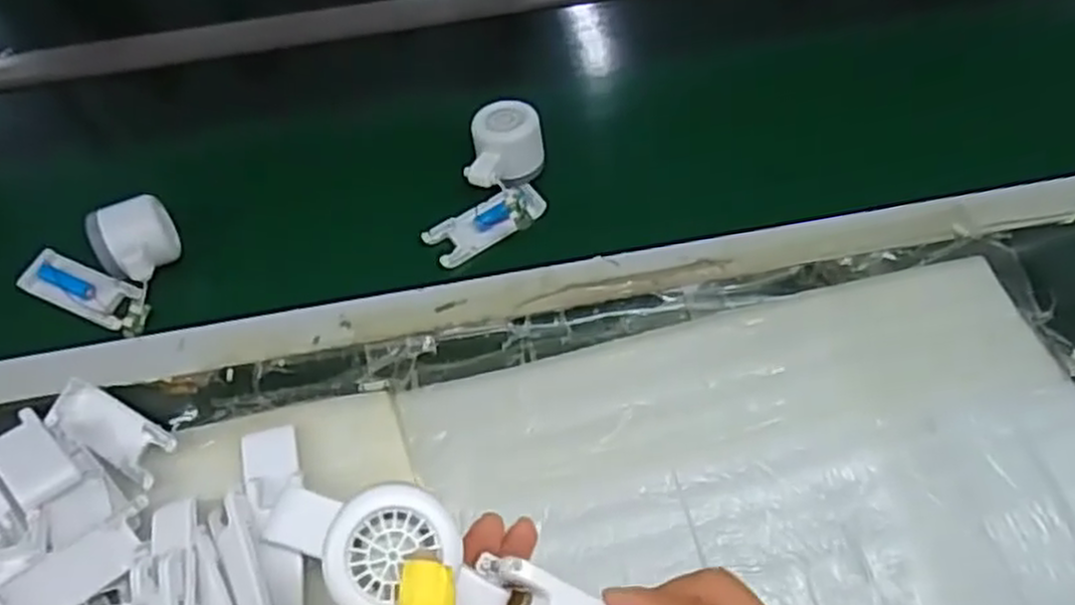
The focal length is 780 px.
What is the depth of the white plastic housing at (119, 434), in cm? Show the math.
Edge pixels: (49, 410), (154, 481)
Real size ~ 9.4 cm
Size in the image = sqrt((154 - 49)**2 + (481 - 410)**2) = 127 px
Depth = focal length * real size / size in the image = 780 * 9.4 / 127 = 57.7 cm
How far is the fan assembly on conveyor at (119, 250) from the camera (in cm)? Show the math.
Edge pixels: (152, 194), (87, 320)
Real size ~ 11.6 cm
Size in the image = sqrt((152 - 87)**2 + (320 - 194)**2) = 142 px
Depth = focal length * real size / size in the image = 780 * 11.6 / 142 = 63.7 cm
